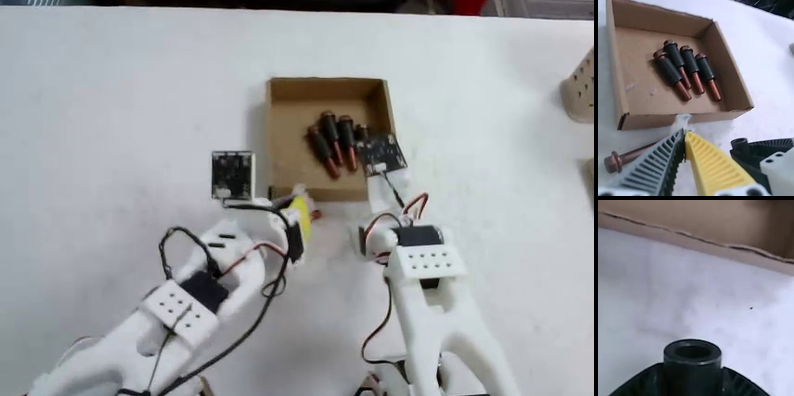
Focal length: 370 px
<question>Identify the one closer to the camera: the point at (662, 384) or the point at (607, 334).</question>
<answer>the point at (662, 384)</answer>
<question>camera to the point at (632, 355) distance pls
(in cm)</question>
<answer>roughly 15.1 cm</answer>
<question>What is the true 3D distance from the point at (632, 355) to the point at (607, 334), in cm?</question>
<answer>roughly 1.3 cm</answer>
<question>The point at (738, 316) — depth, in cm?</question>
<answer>roughly 15.2 cm</answer>
